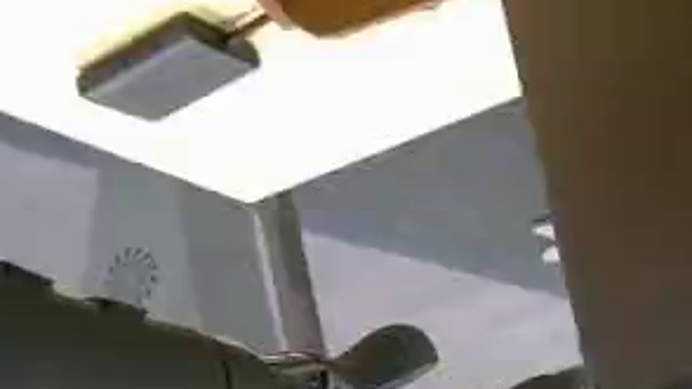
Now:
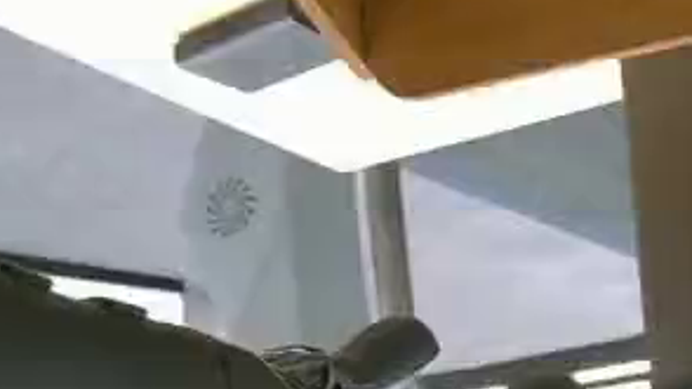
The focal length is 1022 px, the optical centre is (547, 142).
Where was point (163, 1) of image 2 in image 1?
[62, 33]
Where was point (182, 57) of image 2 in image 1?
[87, 89]
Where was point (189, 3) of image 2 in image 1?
[88, 34]
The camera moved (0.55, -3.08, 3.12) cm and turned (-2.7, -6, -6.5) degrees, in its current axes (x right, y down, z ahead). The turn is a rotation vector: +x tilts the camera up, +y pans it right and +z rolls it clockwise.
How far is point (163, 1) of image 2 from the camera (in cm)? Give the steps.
In image 1: (62, 33)
Lens distortion: small
Without the rotation = (62, 33) rotated by (2.7, 6, 6.5) degrees = (202, -57)
Shift in y = -57 − 1 = -58 px
Pixels from centre = -57 − 142 = -199 px
Depth = (focal length × move down − pixels from centre × move ahead) / shift = (1022 × (-3.08) − (-199) × 3.12) / (-58) = (-3147.76 − (-620.88)) / (-58) = -2526.88 / (-58) = 43.6 cm
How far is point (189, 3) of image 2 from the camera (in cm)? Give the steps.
In image 1: (88, 34)
Lens distortion: small
Without the rotation = (88, 34) rotated by (2.7, 6, 6.5) degrees = (225, -54)
Shift in y = -54 − 3 = -57 px
Pixels from centre = -54 − 142 = -196 px
Depth = (focal length × move down − pixels from centre × move ahead) / shift = (1022 × (-3.08) − (-196) × 3.12) / (-57) = (-3147.76 − (-611.52)) / (-57) = -2536.24 / (-57) = 44.5 cm
